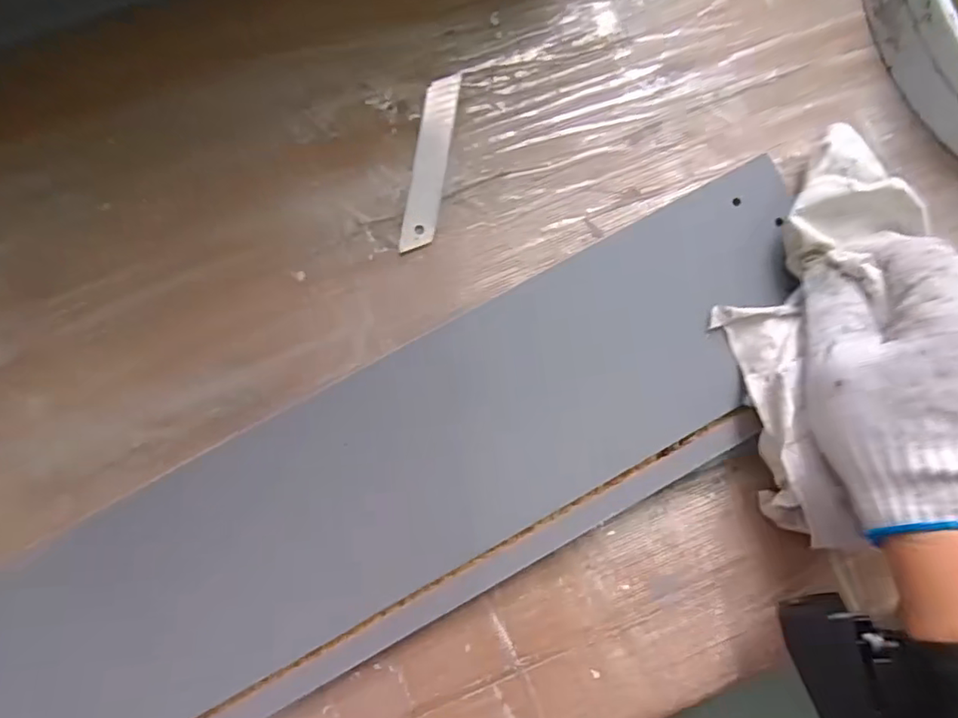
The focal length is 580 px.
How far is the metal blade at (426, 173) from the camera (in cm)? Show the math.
Opposite edges: (446, 77), (414, 249)
Actual span: about 9.5 cm
Span in the image = sqrt((446 - 414)^2 + (249 - 77)^2) = 175 px
Distance = focal length * actual span / span in the image = 580 * 9.5 / 175 = 31.5 cm
